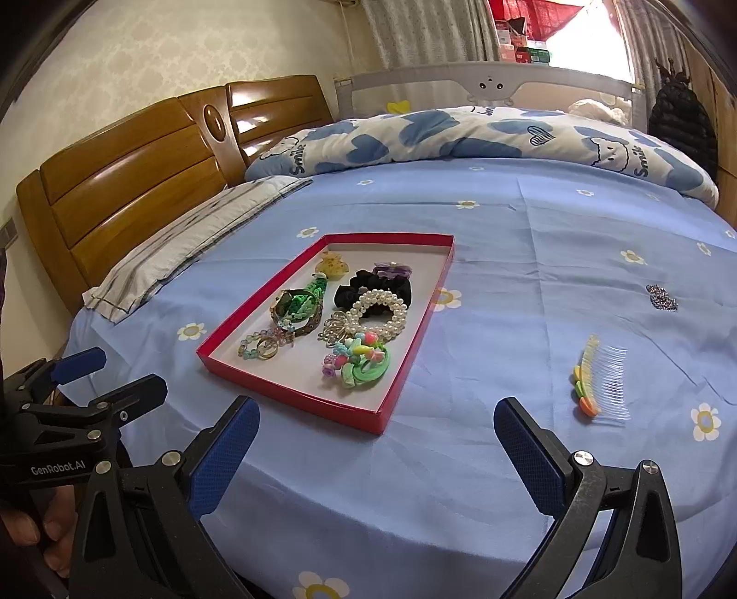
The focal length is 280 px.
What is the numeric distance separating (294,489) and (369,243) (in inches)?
14.03

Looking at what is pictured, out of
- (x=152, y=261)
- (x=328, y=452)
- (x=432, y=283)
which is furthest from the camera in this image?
(x=152, y=261)

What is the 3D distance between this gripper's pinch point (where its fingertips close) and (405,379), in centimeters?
9.6

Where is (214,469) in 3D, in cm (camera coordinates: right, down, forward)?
(-5.0, 4.7, 6.9)

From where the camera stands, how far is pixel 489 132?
72.0 cm

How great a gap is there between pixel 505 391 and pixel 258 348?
245 mm

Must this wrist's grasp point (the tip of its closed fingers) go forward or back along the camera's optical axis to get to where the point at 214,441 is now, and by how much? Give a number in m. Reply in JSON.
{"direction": "back", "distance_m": 0.055}

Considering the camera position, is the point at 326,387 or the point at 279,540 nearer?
the point at 279,540

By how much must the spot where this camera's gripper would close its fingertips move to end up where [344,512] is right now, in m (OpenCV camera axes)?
(-0.019, 0.085, 0.016)

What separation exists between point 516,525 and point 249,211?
85.6 centimetres

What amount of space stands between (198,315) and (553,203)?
67.8cm

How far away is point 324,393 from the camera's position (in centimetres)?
23.1

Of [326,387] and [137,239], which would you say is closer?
[326,387]

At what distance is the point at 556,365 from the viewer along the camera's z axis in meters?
0.206

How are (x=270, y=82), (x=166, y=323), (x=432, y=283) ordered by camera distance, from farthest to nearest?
(x=270, y=82), (x=166, y=323), (x=432, y=283)

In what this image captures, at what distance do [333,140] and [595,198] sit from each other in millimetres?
880

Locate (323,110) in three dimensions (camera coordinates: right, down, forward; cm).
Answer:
(-32.7, -132.8, 145.5)

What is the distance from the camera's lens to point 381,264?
1.171 ft

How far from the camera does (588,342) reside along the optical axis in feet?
0.657

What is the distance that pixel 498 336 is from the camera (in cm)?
24.9

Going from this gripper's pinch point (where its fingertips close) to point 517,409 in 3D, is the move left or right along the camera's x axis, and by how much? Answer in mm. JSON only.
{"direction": "right", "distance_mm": 51}

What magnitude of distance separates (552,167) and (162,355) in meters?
1.023

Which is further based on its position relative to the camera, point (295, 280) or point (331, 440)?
point (295, 280)

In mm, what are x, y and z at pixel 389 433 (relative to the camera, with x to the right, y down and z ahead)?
(11, 83, 191)

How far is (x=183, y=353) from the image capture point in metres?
0.297

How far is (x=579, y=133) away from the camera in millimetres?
624

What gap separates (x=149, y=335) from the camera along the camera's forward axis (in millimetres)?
349
